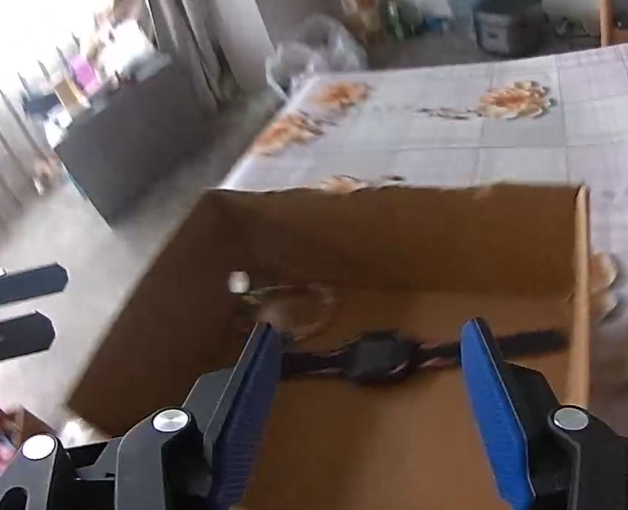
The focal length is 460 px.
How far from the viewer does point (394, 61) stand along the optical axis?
1.767 metres

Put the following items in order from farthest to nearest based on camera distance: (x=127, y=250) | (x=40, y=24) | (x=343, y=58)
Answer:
(x=40, y=24) > (x=343, y=58) > (x=127, y=250)

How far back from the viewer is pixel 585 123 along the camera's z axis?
0.433 meters

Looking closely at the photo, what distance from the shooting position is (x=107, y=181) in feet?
5.098

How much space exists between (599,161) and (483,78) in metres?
0.252

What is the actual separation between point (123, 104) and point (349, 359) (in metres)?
1.494

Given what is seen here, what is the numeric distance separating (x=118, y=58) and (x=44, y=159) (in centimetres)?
108.4

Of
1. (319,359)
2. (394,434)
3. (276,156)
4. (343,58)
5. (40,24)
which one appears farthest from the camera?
(40,24)

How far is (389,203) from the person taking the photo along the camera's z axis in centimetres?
30.3

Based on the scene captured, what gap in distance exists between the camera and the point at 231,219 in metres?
0.374

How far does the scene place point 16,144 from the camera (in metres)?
2.140

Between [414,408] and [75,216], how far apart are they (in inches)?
73.55

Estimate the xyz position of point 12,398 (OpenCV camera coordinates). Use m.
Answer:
(-0.967, 0.464, 1.162)

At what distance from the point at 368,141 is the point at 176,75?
4.388ft

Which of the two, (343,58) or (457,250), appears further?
(343,58)

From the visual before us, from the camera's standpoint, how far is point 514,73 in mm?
562

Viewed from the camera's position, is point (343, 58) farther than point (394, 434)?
Yes

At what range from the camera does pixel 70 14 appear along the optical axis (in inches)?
73.04

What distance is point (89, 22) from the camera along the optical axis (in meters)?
1.767

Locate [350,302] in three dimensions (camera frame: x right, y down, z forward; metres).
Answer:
(0.030, 0.040, 0.379)

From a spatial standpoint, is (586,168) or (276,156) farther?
(276,156)

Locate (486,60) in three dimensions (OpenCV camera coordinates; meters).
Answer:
(0.655, -0.751, 1.554)

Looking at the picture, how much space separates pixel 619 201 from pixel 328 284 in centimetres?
27.4
